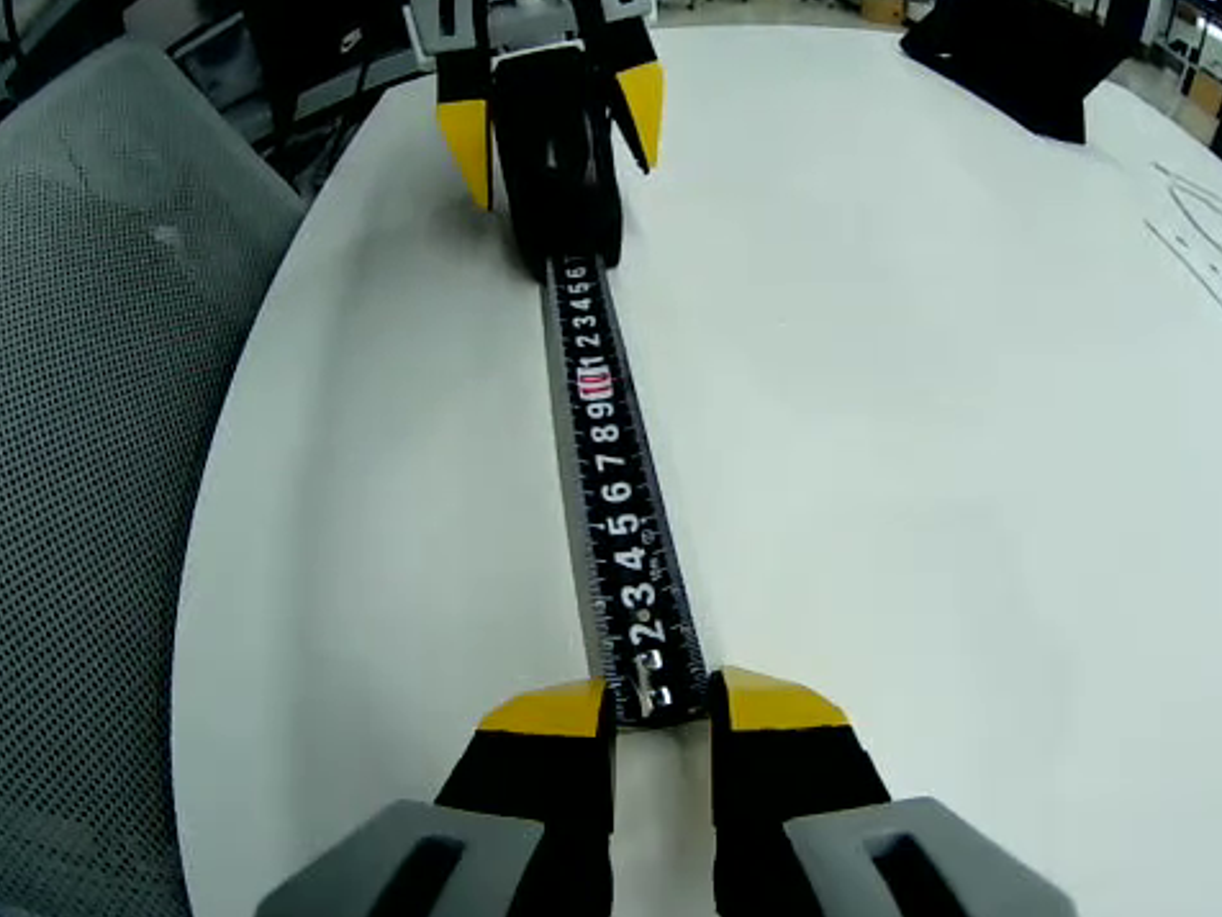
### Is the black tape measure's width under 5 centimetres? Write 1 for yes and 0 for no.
1

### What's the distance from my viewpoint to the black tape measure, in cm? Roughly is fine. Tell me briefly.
The camera sees the black tape measure at a depth of 13 centimetres.

